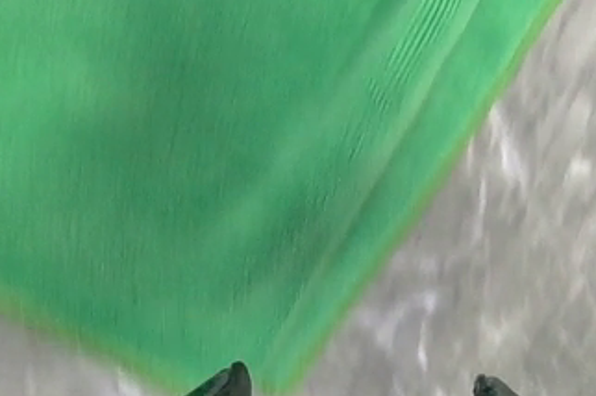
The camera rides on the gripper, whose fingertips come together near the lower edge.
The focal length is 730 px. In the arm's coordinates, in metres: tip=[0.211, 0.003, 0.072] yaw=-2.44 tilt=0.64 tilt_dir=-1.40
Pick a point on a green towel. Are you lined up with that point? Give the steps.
Green towel: pixel (152, 97)
Where the gripper would land if lowered vertically: (289, 291)
Offset right in the picture ≈ -0.034 m
Offset up in the picture ≈ 0.055 m
Picture right, in the arm's axes = (cos(yaw), sin(yaw)) = (cos(-2.44), sin(-2.44)) = (-0.764, -0.645)
Picture up, in the arm's axes = (-sin(yaw), cos(yaw)) = (0.645, -0.764)
Move = offset right × picture right + offset up × picture up = -0.034 × (-0.764, -0.645) + 0.055 × (0.645, -0.764) = (0.061, -0.020) m
Target = tip + move = (0.211, 0.003) + (0.061, -0.020) = (0.272, -0.017) m
Length of the move = √(0.061² + (-0.020)²) = 0.064 m
Lined up (within 0.02 m)? 0.064 ≥ 0.02, so no
